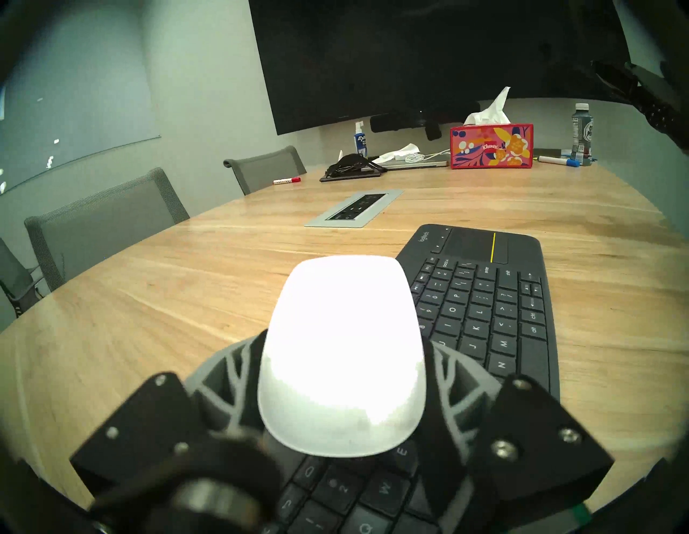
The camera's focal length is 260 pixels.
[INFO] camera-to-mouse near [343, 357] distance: 10 centimetres.
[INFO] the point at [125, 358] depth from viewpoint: 22 centimetres.
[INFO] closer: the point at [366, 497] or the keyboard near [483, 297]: The point at [366, 497].
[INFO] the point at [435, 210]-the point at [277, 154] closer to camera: The point at [435, 210].
